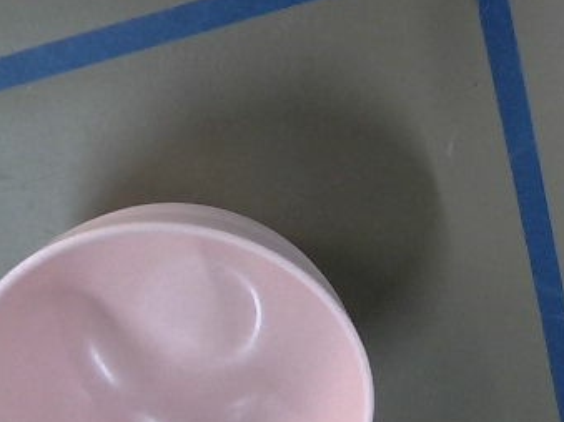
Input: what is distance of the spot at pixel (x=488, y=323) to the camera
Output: ~27.8 centimetres
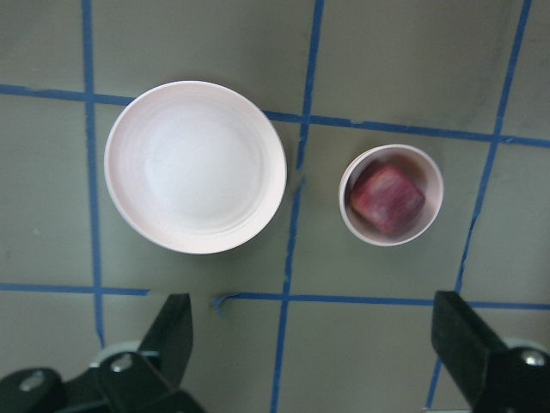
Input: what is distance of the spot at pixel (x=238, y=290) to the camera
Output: ~52.3 centimetres
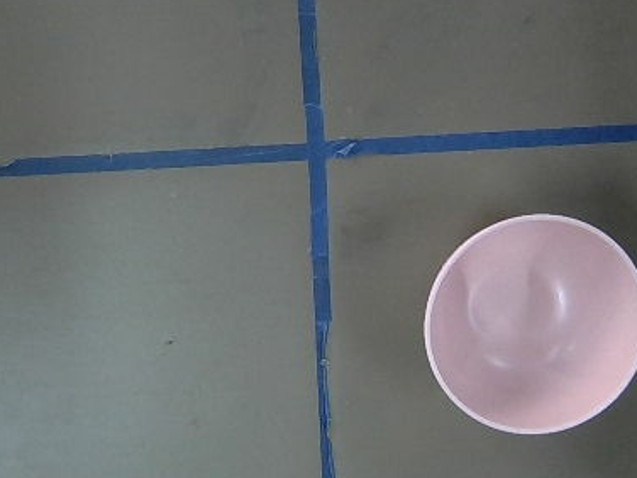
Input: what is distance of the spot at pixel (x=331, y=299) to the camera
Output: ~46.3 centimetres
